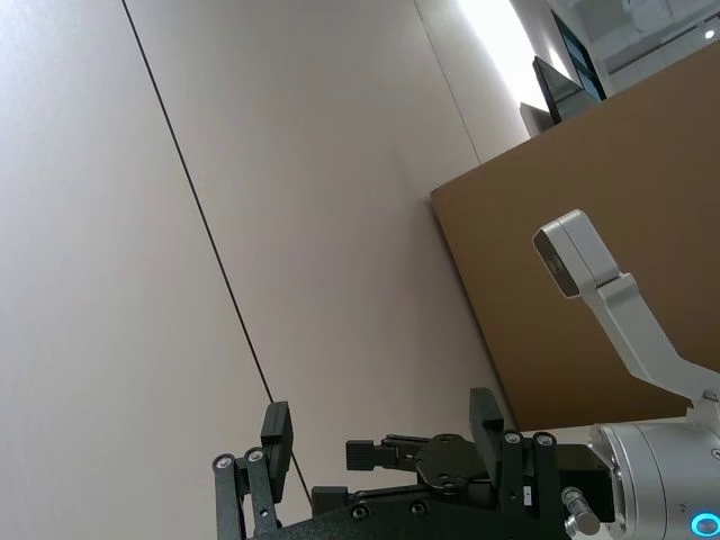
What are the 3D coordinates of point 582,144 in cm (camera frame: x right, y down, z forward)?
(40.1, -21.6, 80.0)

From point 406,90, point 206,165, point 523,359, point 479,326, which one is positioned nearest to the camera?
point 206,165

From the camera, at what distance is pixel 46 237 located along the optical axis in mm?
439

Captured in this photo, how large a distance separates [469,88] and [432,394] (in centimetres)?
100.2

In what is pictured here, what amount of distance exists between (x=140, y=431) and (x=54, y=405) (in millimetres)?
82

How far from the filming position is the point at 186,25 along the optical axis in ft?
2.140

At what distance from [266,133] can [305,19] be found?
33.2cm

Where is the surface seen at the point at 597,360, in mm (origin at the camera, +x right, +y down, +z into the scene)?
(450, 185, 839)

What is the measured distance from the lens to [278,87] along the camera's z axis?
757 mm

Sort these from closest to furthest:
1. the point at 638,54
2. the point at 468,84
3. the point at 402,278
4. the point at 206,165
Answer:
the point at 206,165, the point at 402,278, the point at 468,84, the point at 638,54

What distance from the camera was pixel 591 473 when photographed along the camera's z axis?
21.9 centimetres

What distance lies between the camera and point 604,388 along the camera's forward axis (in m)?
0.839

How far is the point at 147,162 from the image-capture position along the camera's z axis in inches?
21.45

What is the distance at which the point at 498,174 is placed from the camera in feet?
2.964

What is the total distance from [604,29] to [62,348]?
382.9 cm

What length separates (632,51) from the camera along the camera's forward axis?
121.12 inches

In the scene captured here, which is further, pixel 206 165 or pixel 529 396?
pixel 529 396

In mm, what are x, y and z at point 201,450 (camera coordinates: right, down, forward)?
(-176, 206, 484)

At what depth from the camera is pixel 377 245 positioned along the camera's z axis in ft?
2.718

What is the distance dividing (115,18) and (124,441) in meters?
0.520

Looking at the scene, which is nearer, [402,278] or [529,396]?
[402,278]

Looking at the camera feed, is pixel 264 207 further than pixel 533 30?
No

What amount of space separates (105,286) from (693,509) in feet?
1.665
